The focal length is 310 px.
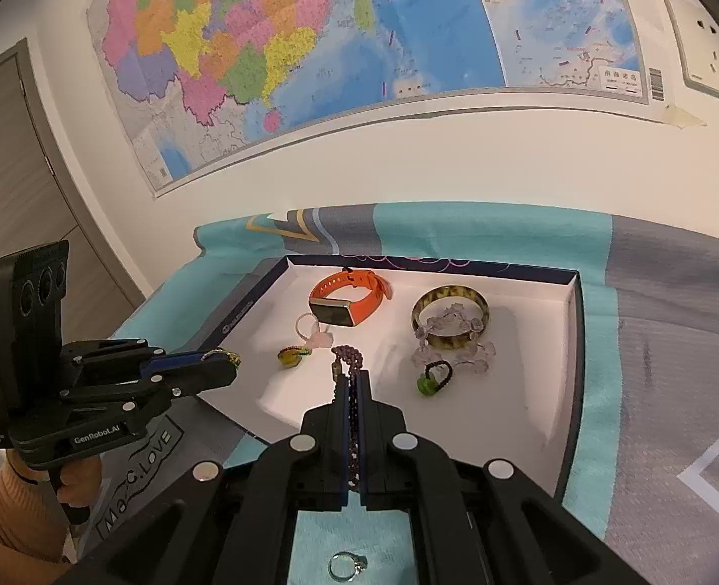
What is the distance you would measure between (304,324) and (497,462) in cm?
23.8

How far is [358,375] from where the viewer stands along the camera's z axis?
115 millimetres

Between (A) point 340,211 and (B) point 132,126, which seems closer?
(A) point 340,211

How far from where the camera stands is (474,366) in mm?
194

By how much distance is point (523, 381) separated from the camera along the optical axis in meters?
0.175

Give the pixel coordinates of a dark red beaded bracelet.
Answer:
[348, 361]

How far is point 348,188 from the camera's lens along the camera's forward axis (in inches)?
14.14

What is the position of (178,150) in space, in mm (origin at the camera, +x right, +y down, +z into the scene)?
(-342, -276, 470)

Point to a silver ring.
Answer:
(346,566)

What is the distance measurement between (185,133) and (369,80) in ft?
1.202

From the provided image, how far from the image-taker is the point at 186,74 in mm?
333

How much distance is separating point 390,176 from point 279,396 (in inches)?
9.78

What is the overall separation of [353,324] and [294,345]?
0.188 feet

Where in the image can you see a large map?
(348, 49)

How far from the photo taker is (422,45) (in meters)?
0.206

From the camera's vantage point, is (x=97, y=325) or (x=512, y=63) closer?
(x=512, y=63)

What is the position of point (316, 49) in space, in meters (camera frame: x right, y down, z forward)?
(-0.043, -0.256, 0.248)

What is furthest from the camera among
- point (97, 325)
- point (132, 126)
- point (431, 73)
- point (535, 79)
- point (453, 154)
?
point (97, 325)

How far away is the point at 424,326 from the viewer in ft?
0.742

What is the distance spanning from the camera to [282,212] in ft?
1.421
